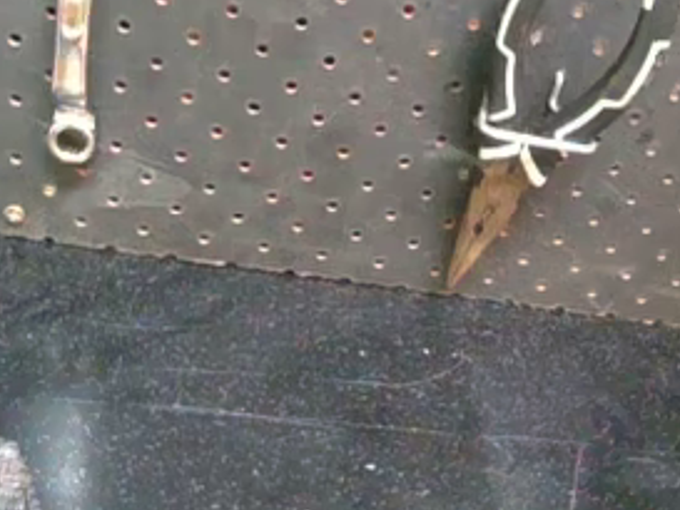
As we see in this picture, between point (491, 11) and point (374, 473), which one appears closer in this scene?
point (374, 473)

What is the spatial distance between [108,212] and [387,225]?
0.12 meters

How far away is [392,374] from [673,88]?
6.70 inches

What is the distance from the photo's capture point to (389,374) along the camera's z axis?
330 mm

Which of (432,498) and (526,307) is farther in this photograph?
(526,307)

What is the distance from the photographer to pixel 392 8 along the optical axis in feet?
1.03

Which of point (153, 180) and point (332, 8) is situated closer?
point (332, 8)

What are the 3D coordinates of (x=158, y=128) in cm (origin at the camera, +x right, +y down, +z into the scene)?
(-7.5, -5.3, 33.8)

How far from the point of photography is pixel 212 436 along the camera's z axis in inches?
11.48

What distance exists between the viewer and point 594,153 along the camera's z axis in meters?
0.34

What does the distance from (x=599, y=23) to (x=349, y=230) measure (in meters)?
0.14

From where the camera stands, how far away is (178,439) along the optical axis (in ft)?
0.95

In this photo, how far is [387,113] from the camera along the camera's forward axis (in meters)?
0.34

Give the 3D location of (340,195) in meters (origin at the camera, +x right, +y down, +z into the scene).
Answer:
(0.001, -0.026, 0.353)

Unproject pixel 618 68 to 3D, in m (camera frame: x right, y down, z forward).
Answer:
(0.113, -0.075, 0.313)

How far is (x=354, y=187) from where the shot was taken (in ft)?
1.16

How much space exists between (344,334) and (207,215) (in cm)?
8.0

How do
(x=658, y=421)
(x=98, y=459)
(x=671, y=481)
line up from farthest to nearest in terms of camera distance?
(x=658, y=421) → (x=671, y=481) → (x=98, y=459)

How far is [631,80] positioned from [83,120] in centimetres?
22.1

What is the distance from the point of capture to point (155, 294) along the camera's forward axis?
0.34m

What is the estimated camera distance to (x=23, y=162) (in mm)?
344

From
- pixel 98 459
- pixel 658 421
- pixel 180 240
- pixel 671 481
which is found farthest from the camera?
pixel 180 240

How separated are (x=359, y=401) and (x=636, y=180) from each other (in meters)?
0.16
